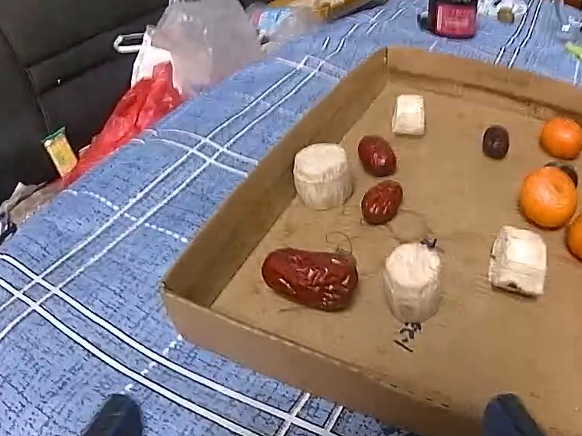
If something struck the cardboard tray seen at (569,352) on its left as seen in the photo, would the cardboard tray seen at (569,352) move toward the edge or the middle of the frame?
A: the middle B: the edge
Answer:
B
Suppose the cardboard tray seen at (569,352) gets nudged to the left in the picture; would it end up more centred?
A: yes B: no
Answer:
A
